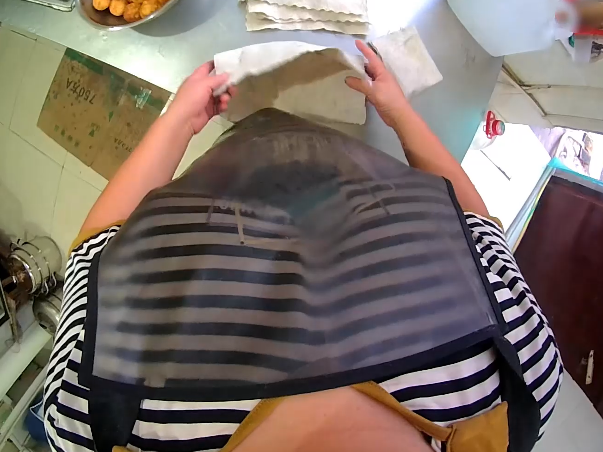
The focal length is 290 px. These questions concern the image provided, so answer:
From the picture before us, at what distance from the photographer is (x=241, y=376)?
0.413 feet

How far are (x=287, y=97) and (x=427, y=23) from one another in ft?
1.157

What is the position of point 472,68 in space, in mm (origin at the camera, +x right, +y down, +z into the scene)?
(409, -339, 496)

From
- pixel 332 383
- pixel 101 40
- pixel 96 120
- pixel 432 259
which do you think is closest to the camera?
pixel 332 383

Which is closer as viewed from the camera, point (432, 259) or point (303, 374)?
point (303, 374)

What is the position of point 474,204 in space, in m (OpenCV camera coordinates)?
(0.229, -0.021, 0.326)

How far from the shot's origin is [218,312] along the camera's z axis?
0.492 ft

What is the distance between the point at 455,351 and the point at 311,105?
1.516 feet

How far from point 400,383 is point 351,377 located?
28 millimetres

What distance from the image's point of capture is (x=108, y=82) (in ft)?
3.312

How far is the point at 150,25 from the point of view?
1.321 feet

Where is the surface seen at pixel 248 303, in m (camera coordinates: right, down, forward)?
(-0.029, 0.044, 0.155)

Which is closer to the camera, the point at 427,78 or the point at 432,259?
the point at 432,259

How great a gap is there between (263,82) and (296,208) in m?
0.364

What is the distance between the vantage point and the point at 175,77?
17.67 inches

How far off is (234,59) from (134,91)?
97.2 cm

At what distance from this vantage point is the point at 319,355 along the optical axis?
132 millimetres

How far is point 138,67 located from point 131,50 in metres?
0.045

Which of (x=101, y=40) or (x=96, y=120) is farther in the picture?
(x=96, y=120)

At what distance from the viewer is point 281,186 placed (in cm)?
22.3

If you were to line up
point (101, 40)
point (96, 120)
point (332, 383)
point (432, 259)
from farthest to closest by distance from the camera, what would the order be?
point (96, 120) > point (101, 40) > point (432, 259) > point (332, 383)

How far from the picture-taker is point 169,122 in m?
0.328

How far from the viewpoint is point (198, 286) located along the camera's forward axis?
0.160m
